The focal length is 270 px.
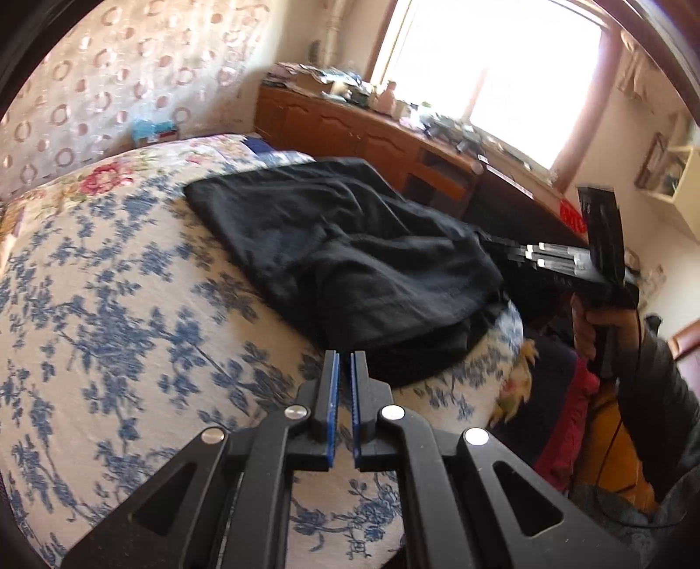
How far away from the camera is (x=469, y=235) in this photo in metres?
0.270

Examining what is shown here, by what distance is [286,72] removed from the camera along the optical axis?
1444 mm

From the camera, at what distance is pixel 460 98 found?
1251 millimetres

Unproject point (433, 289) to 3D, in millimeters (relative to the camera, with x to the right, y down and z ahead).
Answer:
(72, -1, 218)

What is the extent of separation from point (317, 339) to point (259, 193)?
7.74 inches

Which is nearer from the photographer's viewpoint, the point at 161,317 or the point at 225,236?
the point at 161,317

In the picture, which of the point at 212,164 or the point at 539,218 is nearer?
the point at 212,164

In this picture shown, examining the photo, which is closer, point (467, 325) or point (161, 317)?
point (161, 317)

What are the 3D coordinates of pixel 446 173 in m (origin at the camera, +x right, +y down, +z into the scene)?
(0.468, -0.559, 1.134)

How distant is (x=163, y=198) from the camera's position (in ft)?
0.855

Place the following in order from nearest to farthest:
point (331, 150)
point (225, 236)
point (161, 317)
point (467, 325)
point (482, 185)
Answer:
point (161, 317), point (467, 325), point (225, 236), point (482, 185), point (331, 150)

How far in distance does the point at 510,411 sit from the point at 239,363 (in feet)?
1.808

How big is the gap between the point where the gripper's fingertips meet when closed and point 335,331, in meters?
0.034

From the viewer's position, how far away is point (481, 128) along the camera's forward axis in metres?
1.268

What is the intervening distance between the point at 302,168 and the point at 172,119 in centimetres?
184.0

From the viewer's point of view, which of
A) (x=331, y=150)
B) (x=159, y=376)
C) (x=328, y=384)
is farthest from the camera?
(x=331, y=150)

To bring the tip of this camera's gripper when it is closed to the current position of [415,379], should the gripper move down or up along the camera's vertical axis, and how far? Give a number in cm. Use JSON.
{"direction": "down", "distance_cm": 3.1}

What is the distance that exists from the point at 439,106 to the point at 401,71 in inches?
16.21

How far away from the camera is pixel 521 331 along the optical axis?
0.269 m

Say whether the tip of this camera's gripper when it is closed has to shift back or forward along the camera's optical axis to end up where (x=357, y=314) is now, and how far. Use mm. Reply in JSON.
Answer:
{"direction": "forward", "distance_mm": 27}

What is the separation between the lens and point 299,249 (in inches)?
9.57

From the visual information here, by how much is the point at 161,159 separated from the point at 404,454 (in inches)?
50.56

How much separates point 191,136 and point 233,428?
7.050ft

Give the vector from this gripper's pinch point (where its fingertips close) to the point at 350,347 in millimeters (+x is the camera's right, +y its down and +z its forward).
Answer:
(1, -2, 21)

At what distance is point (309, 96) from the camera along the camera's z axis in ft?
4.563

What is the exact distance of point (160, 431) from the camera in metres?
0.115

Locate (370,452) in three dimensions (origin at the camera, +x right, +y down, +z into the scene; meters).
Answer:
(0.006, 0.045, 0.066)
